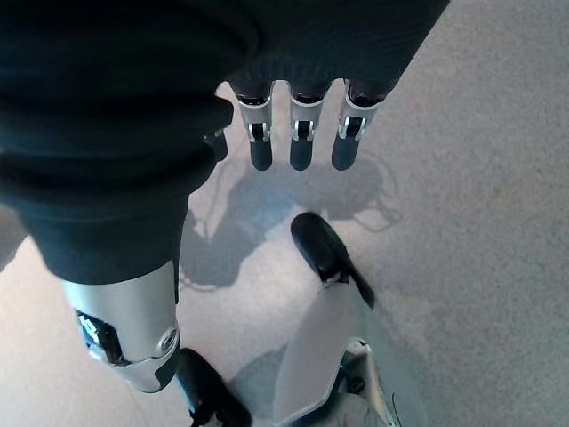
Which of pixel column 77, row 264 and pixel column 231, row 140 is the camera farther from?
pixel column 231, row 140

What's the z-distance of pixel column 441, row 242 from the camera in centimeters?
around 48.0 centimeters

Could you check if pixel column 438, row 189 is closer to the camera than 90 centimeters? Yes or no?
yes

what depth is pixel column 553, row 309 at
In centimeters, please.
around 44.3 centimeters

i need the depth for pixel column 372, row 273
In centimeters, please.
around 50.5 centimeters

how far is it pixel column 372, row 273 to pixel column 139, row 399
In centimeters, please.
around 54.6 centimeters

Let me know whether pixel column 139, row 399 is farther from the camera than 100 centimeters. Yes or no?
no

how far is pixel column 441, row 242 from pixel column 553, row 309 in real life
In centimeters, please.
around 19.1 centimeters

